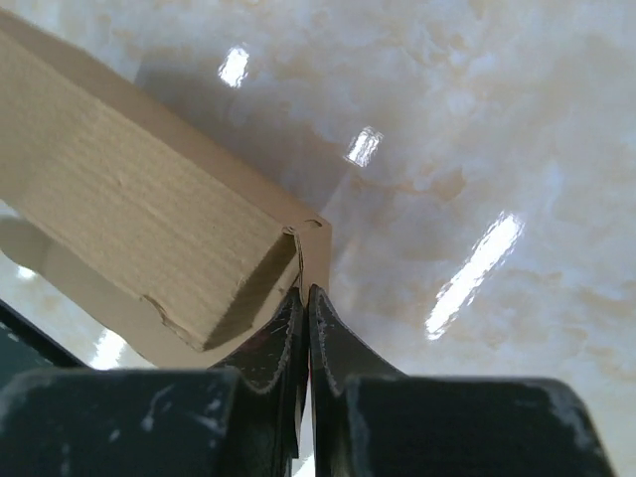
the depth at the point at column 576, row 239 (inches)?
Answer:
Somewhere near 8 inches.
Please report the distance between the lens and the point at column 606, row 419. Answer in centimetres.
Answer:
That's 23 centimetres.
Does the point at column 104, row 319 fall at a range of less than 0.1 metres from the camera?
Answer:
No
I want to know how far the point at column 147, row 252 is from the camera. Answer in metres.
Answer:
Depth: 0.12 metres.
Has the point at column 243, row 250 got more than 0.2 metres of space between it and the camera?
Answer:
No
